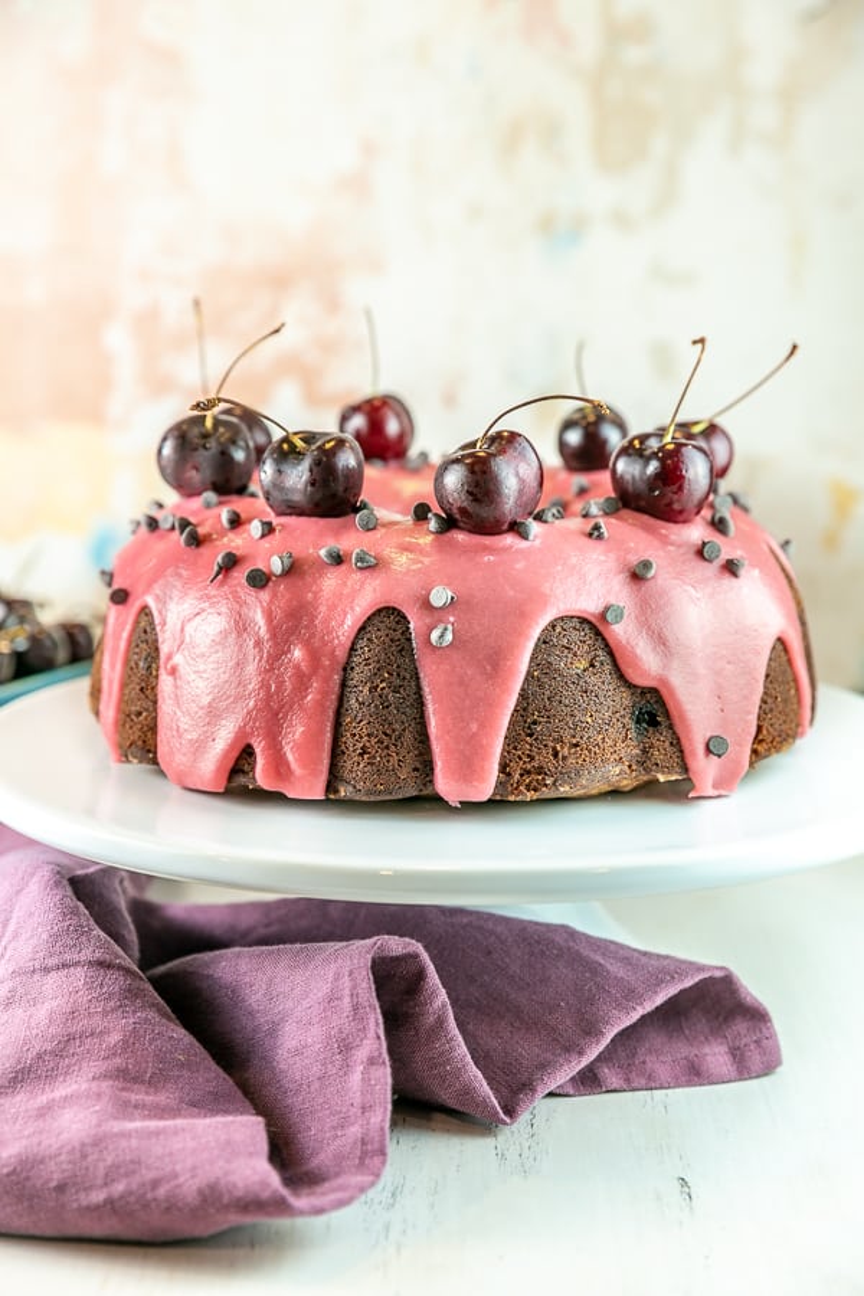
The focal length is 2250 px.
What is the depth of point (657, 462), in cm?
73.3
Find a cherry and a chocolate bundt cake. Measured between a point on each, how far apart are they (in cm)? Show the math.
Cherry: at (664, 468), depth ≈ 73.3 cm
Chocolate bundt cake: at (450, 648), depth ≈ 69.5 cm
Difference across the image ≈ 9.1 cm
Depth difference = 73.3 − 69.5 = 3.8 cm
Straight-line distance = √(difference across the image² + depth difference²) = √(9.1² + 3.8²) = 9.9 cm
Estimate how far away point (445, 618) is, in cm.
69.6
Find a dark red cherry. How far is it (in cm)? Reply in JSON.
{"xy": [490, 483], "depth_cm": 69.8}
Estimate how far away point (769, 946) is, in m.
0.793
